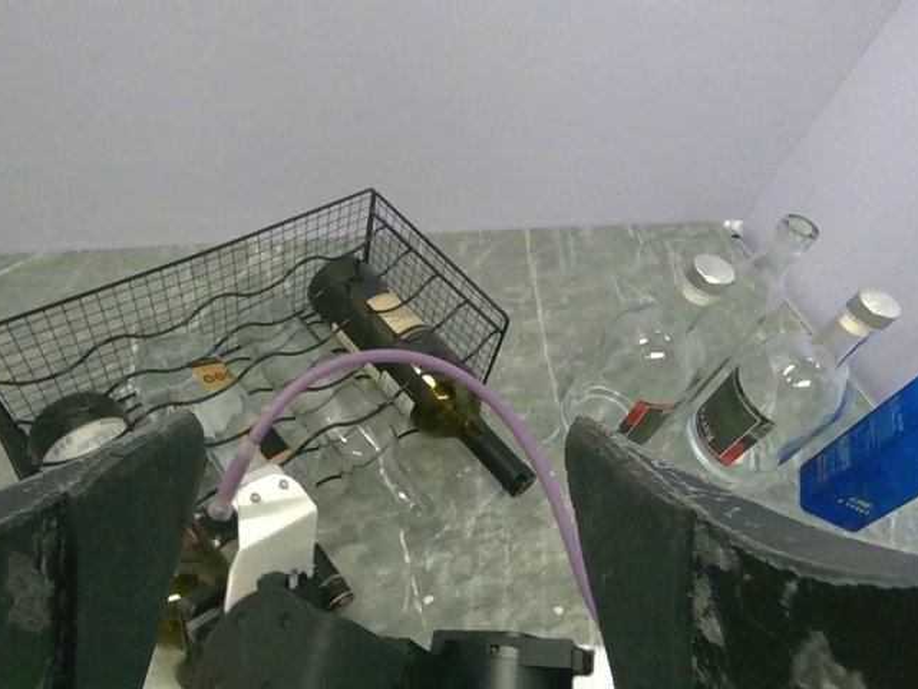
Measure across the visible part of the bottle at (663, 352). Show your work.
Real size ≈ 8.8 cm
Edges: (614, 320), (700, 377)
Size in pixels = √((700 - 614)² + (377 - 320)²) = 103 px
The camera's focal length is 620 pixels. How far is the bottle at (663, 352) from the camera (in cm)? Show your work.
Distance from the camera = focal length × real size / size in pixels = 620 × 8.8 / 103 = 53.0 cm
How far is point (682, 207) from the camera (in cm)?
89.9
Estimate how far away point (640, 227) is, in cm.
89.6
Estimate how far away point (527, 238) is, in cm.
83.5
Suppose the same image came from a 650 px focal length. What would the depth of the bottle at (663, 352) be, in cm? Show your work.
Distance from the camera = focal length × real size / size in pixels = 650 × 8.8 / 103 = 55.5 cm
